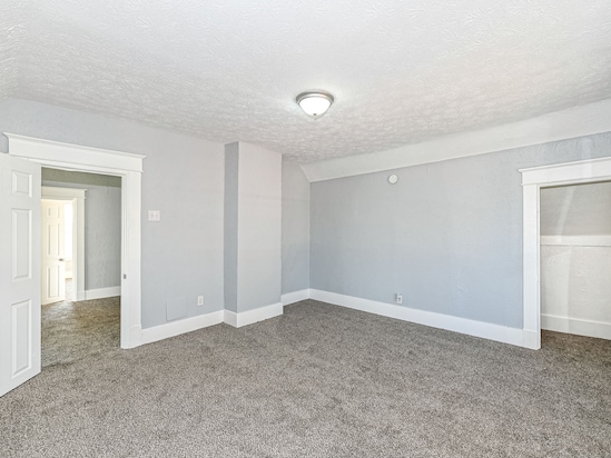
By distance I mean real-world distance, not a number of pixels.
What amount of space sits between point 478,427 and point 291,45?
2.92 meters

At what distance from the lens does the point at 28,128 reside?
2.96m

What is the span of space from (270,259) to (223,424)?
9.00 ft

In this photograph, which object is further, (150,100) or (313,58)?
(150,100)

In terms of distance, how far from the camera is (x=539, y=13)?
5.75 ft

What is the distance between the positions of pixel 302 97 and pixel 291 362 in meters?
2.60

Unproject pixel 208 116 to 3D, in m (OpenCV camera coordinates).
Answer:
(-1.03, -1.20, 3.37)

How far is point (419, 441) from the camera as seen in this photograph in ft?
6.91

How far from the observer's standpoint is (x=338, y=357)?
344 cm

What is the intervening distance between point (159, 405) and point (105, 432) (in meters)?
0.40

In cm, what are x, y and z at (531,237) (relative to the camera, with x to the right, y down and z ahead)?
(261, 10, 367)

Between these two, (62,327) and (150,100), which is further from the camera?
(62,327)

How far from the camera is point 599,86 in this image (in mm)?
2636

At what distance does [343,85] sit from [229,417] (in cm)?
275

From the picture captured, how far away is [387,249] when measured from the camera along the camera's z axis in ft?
16.6

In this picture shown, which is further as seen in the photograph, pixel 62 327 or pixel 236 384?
pixel 62 327

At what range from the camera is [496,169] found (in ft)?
12.9

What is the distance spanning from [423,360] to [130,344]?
326cm

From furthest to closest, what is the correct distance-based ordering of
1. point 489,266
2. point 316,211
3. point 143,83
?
1. point 316,211
2. point 489,266
3. point 143,83

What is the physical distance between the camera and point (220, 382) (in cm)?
287

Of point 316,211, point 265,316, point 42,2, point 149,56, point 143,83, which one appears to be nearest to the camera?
point 42,2

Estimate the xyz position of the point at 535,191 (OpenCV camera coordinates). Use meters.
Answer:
(2.65, -0.43, 3.65)

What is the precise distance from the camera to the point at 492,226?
3.98m
